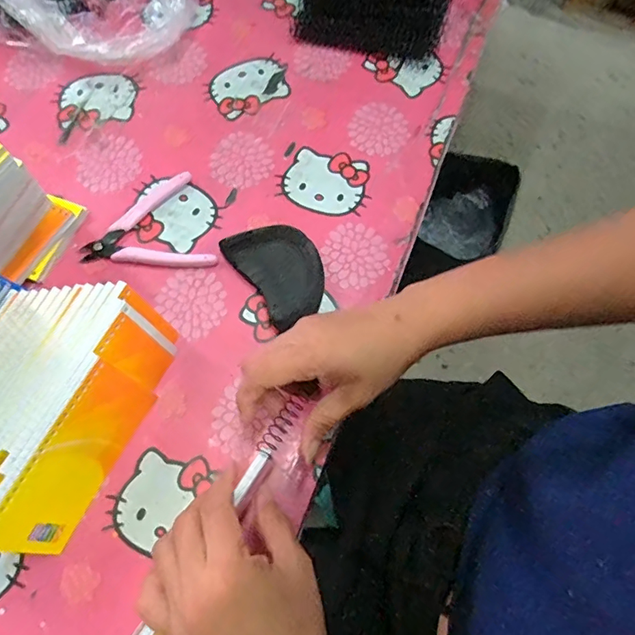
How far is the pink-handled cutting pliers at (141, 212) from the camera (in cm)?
44.5
